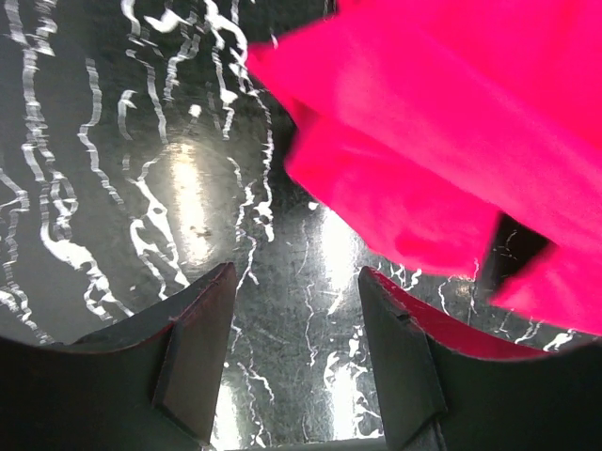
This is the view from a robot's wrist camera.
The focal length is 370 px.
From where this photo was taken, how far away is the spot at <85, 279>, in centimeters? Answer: 23.9 centimetres
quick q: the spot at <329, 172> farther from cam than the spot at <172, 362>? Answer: yes
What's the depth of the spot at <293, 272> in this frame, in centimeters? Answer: 24.7 centimetres
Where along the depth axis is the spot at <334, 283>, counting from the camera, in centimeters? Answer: 25.2 centimetres
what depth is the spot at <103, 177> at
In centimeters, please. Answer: 22.0 centimetres
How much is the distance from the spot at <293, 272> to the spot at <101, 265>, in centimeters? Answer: 12.6 centimetres
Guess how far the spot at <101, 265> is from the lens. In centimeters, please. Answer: 23.7 centimetres
